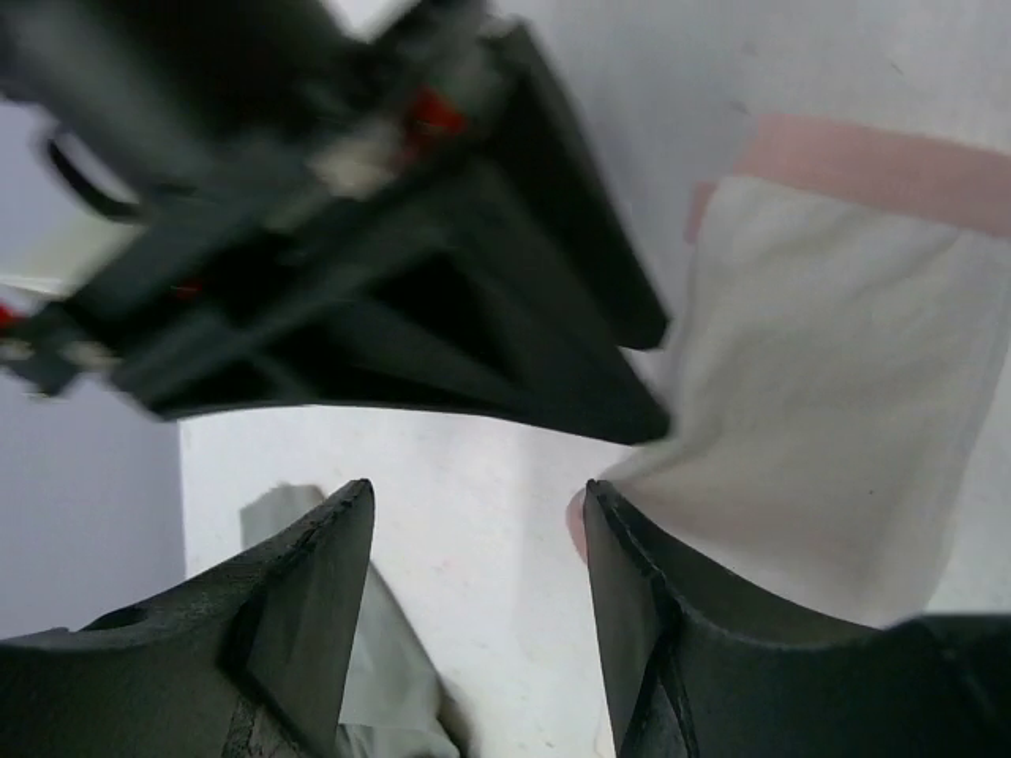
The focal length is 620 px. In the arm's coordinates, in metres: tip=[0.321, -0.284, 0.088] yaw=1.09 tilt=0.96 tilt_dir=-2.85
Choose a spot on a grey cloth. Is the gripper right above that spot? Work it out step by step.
Grey cloth: pixel (395, 695)
Spot straight below the gripper: (645, 426)
Error right in the picture ≈ -0.125 m
Error up in the picture ≈ -0.165 m
Picture right, in the arm's axes = (cos(yaw), sin(yaw)) = (cos(1.09), sin(1.09)) = (0.462, 0.887)
Picture up, in the arm's axes = (-sin(yaw), cos(yaw)) = (-0.887, 0.462)
Move = error right × picture right + error up × picture up = -0.125 × (0.462, 0.887) + (-0.165) × (-0.887, 0.462) = (0.089, -0.187) m
New position = tip + move = (0.321, -0.284) + (0.089, -0.187) = (0.410, -0.471) m
Length of the move = √(0.089² + (-0.187)²) = 0.207 m
Lined up (within 0.02 m)? 0.207 ≥ 0.02, so no
